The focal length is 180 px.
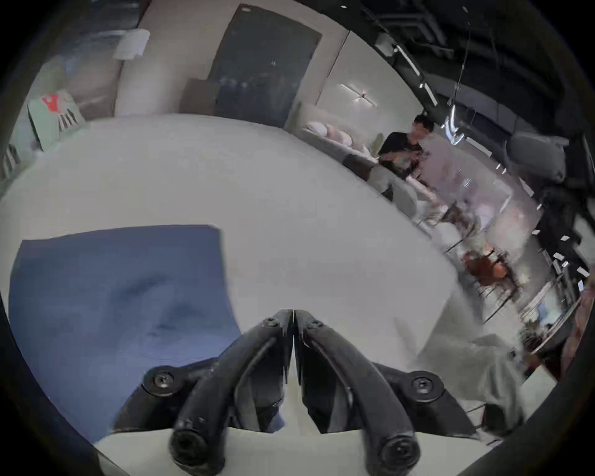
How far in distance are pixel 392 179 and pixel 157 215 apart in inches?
66.39

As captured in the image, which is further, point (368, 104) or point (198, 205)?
point (368, 104)

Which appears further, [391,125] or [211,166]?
[391,125]

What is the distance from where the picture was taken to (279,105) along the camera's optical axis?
2354mm

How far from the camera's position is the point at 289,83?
6.965ft

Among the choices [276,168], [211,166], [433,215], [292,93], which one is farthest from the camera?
[433,215]

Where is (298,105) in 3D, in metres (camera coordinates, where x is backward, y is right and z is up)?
(-2.416, 0.012, 2.224)

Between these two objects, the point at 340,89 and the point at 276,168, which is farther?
the point at 340,89

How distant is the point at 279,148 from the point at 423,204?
239.7 centimetres

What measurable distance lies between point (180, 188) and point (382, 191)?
1547 mm

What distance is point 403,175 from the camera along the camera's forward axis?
142.0cm

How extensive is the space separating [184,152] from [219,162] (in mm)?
104

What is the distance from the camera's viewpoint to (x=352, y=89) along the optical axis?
2.54m

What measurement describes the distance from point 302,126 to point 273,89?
0.80 m

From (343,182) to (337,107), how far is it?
3.24m

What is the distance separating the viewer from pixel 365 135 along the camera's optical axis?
344.8cm

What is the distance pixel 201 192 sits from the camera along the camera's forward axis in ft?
0.79

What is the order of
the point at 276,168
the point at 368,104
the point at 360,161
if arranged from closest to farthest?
1. the point at 276,168
2. the point at 360,161
3. the point at 368,104

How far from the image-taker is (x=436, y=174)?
16.845ft

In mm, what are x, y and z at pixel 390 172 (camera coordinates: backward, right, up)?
(-1407, 856, 604)

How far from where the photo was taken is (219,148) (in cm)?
41.7

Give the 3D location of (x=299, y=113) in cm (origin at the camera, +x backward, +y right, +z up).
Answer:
(-241.9, 3.1, 203.5)

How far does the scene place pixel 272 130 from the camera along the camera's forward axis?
1.03 m
